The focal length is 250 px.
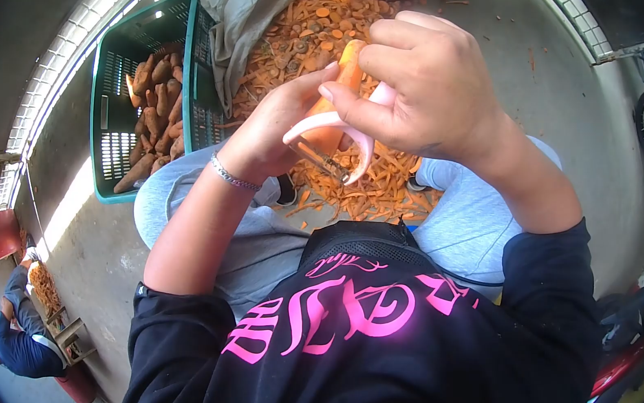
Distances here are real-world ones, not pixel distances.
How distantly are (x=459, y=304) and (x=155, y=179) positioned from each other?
404 mm

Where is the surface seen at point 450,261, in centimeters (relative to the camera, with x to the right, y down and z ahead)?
(19.9, 9.6, 34.8)

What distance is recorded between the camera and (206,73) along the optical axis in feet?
1.652

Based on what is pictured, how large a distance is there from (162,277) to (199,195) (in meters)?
0.117

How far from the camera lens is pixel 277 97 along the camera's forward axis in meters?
0.175

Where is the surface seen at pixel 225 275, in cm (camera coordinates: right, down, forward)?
(-13.7, 10.6, 32.7)

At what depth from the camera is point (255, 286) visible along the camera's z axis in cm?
34.9

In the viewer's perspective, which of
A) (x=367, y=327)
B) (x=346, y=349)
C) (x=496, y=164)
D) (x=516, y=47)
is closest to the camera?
(x=496, y=164)

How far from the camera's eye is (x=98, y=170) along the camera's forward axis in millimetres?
455

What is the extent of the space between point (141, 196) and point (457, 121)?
0.379 metres

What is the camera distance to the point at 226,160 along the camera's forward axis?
194mm

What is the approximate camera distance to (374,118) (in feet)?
0.467

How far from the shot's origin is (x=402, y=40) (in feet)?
0.384

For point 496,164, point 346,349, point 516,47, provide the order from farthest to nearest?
point 516,47
point 346,349
point 496,164

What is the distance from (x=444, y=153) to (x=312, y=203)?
2.005 ft

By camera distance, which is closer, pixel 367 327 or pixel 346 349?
pixel 346 349

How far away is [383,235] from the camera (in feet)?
1.124

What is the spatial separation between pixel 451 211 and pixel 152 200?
17.63 inches

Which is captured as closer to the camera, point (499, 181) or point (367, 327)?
point (499, 181)

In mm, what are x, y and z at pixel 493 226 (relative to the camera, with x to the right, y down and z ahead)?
(248, 40, 300)

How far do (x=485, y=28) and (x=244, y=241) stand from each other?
3.357 feet

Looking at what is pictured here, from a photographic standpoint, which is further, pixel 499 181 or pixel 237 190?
pixel 237 190

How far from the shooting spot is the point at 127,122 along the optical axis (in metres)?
0.566
